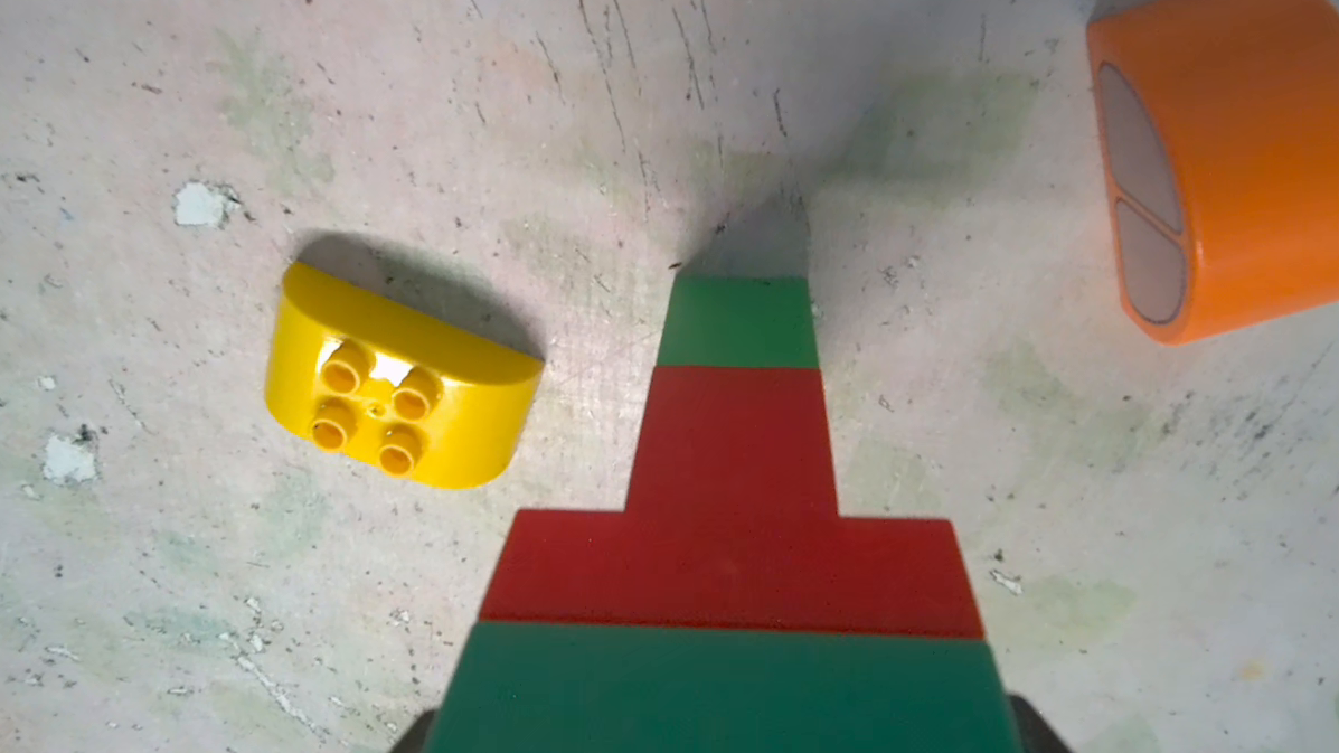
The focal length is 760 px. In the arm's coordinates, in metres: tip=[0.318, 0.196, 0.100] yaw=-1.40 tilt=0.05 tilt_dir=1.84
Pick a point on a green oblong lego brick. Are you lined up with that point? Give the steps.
Green oblong lego brick: pixel (734, 322)
Going straight down, the gripper lands at: (726, 339)
Offset right in the image ≈ 0.001 m
Offset up in the image ≈ 0.018 m
Image right, in the arm's axes = (cos(yaw), sin(yaw)) = (cos(-1.40), sin(-1.40)) = (0.170, -0.985)
Image up, in the arm's axes = (-sin(yaw), cos(yaw)) = (0.985, 0.170)
Move = offset right × image right + offset up × image up = 0.001 × (0.170, -0.985) + 0.018 × (0.985, 0.170) = (0.018, 0.002) m
Target = tip + move = (0.318, 0.196) + (0.018, 0.002) = (0.336, 0.198) m
Length of the move = √(0.018² + 0.002²) = 0.018 m
Lined up (within 0.02 m)? 0.018 < 0.02, so yes
